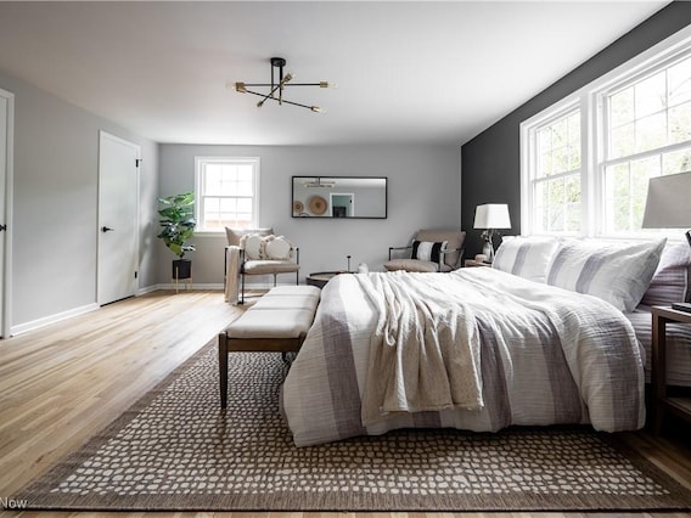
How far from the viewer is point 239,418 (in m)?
1.93

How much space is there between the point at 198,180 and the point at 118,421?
510cm

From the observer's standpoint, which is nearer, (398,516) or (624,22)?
(398,516)

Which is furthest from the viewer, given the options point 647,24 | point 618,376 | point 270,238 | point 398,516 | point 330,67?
point 270,238

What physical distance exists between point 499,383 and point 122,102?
185 inches

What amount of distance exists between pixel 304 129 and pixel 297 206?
1.40 metres

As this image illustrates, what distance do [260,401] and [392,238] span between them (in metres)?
4.61

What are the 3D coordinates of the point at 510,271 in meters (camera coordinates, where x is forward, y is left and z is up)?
(3.21, -1.39, -0.11)

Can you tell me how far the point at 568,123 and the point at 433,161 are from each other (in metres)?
2.91

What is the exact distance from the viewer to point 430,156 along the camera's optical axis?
20.9 ft

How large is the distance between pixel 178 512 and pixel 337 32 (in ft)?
9.64

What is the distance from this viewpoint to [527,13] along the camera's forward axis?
250 centimetres

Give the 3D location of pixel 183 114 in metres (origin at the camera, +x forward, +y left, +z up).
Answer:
(4.76, 2.02, 1.79)

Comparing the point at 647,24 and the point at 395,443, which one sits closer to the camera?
the point at 395,443

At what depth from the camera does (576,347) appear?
1720 mm

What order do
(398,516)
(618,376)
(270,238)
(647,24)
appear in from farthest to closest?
(270,238)
(647,24)
(618,376)
(398,516)

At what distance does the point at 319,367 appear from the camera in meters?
1.68

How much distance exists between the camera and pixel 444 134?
5.54m

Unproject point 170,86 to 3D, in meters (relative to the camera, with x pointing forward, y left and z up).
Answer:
(3.83, 1.75, 1.72)

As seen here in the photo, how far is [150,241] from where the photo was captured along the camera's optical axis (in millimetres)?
6062

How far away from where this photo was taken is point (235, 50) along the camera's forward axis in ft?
10.0

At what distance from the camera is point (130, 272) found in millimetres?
5526

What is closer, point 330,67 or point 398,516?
point 398,516
